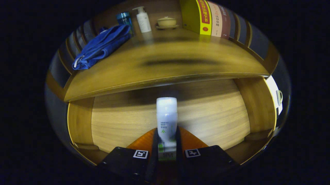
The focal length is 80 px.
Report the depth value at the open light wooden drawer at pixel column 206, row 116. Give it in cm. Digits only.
16.6
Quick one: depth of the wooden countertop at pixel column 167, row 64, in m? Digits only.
0.100
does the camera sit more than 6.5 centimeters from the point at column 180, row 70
yes
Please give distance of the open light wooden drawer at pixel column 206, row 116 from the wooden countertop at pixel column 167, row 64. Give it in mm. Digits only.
144
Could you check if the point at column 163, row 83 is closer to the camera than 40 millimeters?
no
